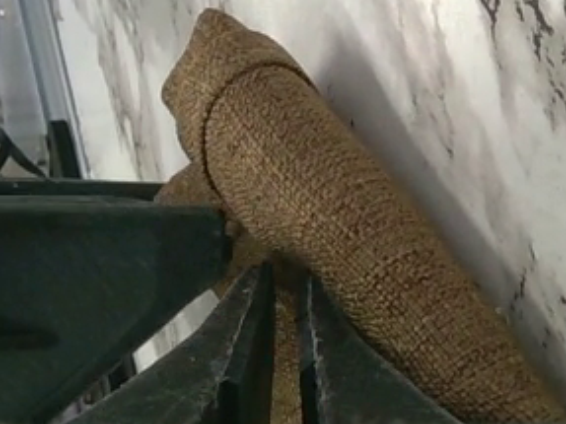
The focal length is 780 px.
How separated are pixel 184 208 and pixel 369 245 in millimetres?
35

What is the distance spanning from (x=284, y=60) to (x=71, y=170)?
310mm

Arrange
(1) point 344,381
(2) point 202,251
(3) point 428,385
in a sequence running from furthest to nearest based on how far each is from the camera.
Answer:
(2) point 202,251 → (3) point 428,385 → (1) point 344,381

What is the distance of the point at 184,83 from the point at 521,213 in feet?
0.229

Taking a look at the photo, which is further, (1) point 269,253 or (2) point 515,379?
(1) point 269,253

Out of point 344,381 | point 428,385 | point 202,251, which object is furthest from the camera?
point 202,251

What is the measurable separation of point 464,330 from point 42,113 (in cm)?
43.2

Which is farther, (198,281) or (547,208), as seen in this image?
(198,281)

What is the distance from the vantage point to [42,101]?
496mm

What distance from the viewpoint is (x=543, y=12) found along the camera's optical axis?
0.099 metres

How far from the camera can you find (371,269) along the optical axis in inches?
4.69

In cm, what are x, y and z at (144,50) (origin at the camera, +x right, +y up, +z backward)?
(-4.9, 5.8, -27.6)

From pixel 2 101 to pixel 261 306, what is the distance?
665 mm

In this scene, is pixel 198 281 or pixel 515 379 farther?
pixel 198 281

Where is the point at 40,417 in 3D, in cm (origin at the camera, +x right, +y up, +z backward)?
(-4.3, -3.6, -13.9)

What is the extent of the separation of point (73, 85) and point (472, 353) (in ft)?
1.104

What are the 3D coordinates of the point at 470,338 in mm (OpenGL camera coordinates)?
(27, -18, -110)

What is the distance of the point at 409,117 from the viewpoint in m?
0.131

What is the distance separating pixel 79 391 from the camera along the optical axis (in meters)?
0.139

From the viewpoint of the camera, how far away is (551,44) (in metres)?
0.098

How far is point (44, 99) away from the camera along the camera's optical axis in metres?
0.495

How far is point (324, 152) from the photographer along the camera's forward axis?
130 millimetres

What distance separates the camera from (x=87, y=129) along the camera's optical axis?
1.275ft
